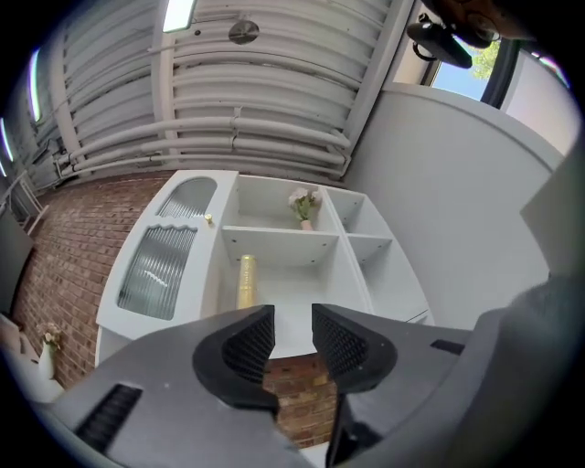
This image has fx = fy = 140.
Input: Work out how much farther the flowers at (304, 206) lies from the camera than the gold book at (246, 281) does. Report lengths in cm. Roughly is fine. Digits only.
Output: 29
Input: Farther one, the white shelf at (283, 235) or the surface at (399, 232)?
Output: surface at (399, 232)
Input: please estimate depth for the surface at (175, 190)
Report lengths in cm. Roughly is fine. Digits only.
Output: 44
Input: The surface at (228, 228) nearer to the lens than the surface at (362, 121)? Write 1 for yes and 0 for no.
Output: 1
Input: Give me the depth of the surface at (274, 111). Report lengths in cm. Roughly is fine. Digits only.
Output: 108
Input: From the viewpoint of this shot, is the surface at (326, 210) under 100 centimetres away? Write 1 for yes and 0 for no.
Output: 1
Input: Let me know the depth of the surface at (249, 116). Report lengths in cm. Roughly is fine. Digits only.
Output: 109
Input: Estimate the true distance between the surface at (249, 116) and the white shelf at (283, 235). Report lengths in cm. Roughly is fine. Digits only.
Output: 140
